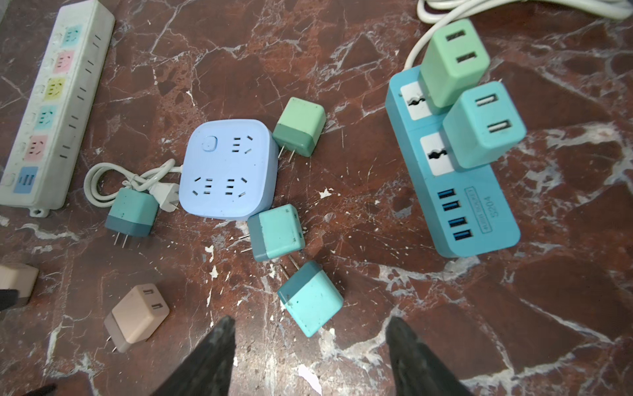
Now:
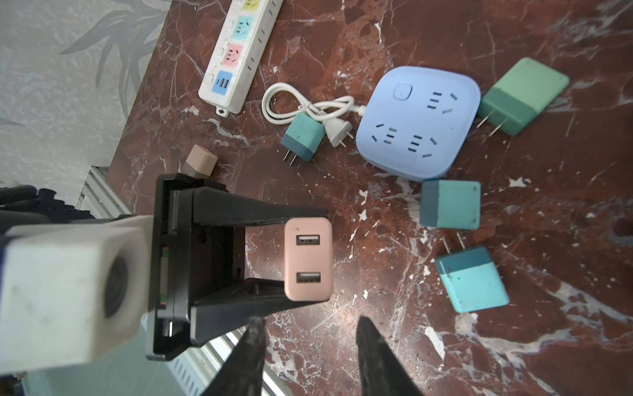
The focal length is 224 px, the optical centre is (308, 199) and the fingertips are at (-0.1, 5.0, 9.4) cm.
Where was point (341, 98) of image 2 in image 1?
[165, 162]
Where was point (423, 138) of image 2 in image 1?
[235, 179]
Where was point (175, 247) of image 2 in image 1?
out of view
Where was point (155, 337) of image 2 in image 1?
out of view
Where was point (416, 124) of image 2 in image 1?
[227, 169]
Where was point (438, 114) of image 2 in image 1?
[242, 155]
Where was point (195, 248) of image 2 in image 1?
out of view
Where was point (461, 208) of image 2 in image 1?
[281, 233]
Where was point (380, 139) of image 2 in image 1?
[200, 192]
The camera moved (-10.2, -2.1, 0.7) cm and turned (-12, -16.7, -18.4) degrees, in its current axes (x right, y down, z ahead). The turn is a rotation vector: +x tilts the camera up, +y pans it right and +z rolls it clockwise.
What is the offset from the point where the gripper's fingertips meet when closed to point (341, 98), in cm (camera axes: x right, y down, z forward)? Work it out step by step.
In image 1: (165, 162)
Lens distortion: small
With the camera's turn undone = (165, 162) rotated by (12, 16.7, 18.4) degrees = (261, 87)
Parallax in x = 261 − 341 = -80 px
Pixels from centre = 261 − 308 = -47 px
Depth = (focal length × move right − pixels from centre × move ahead) ÷ parallax = (224 × (-10.2) − (-47) × 0.7) ÷ (-80) = (-2284.8 − (-32.9)) ÷ (-80) = -2251.9 ÷ (-80) = 28.1 cm
Right of the camera ≈ 4.2 cm
Down from the camera ≈ -11.9 cm
Offset = (right, down, depth) − fingertips = (4.2, -11.9, 28.1) − (-0.1, 5.0, 9.4) = (4.3, -16.9, 18.7) cm
Between the fingers? no
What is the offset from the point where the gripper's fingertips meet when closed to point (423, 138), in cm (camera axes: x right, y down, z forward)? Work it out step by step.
In image 1: (235, 179)
Lens distortion: small
With the camera's turn undone = (235, 179) rotated by (12, 16.7, 18.4) degrees = (318, 121)
Parallax in x = 318 − 423 = -105 px
Pixels from centre = 318 − 308 = 10 px
Depth = (focal length × move right − pixels from centre × move ahead) ÷ parallax = (224 × (-10.2) − 10 × 0.7) ÷ (-105) = (-2284.8 − 7) ÷ (-105) = -2291.8 ÷ (-105) = 21.8 cm
Right of the camera ≈ 11.3 cm
Down from the camera ≈ -5.6 cm
Offset = (right, down, depth) − fingertips = (11.3, -5.6, 21.8) − (-0.1, 5.0, 9.4) = (11.4, -10.6, 12.4) cm
Between the fingers? no
